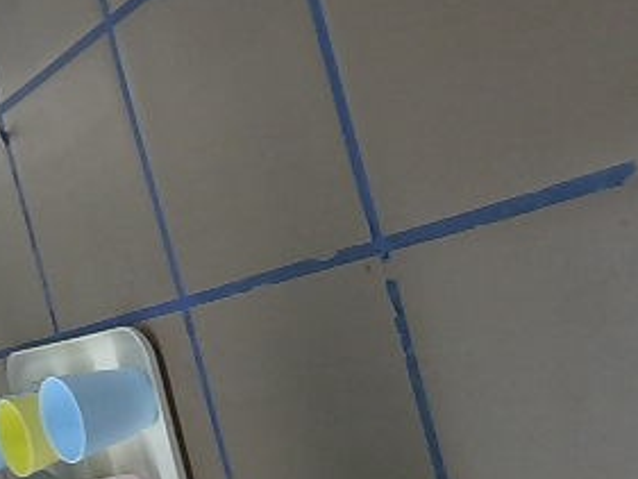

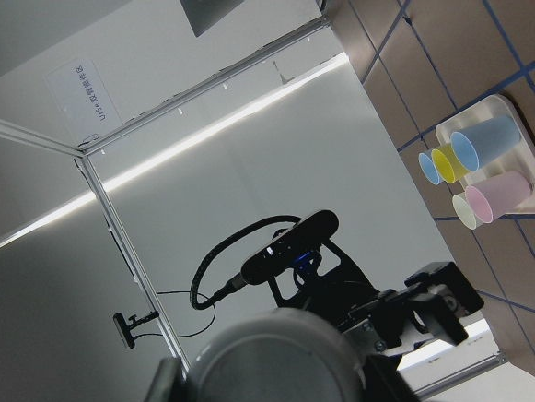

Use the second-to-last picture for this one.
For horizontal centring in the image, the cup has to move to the right.
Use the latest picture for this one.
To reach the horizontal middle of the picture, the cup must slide left.
